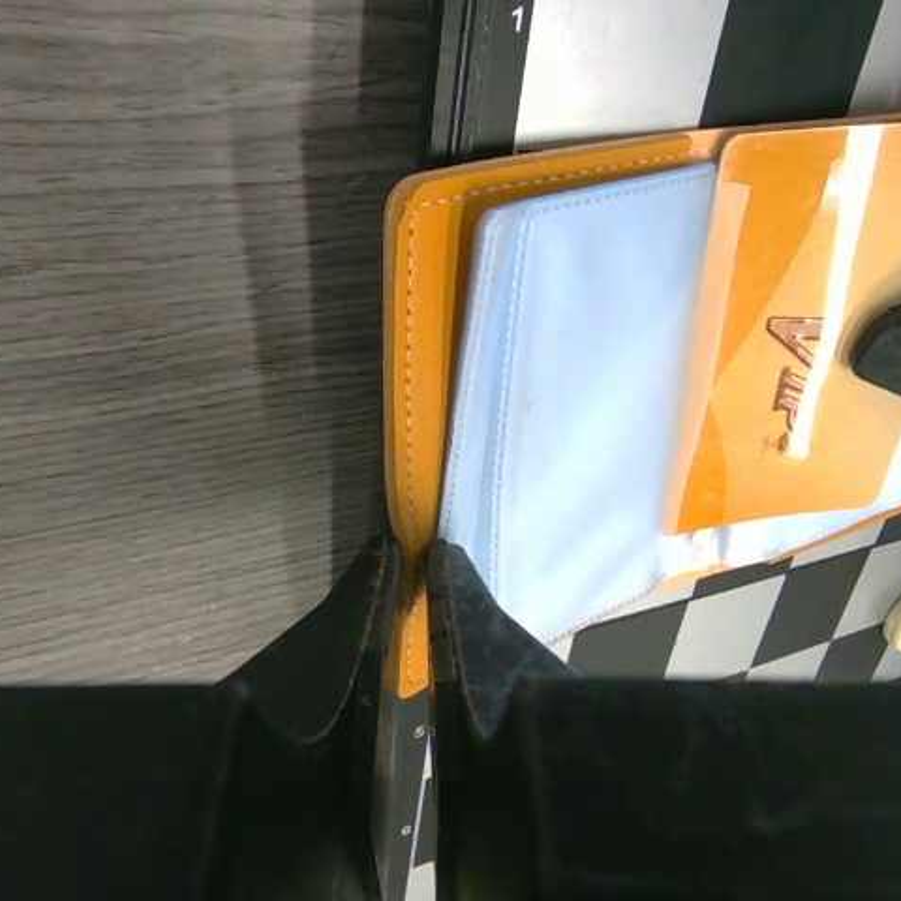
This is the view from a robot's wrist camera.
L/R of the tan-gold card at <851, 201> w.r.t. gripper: Right.
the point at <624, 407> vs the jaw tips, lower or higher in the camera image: Higher.
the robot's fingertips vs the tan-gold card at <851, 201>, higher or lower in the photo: Lower.
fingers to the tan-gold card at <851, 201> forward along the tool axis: 4.7 cm.
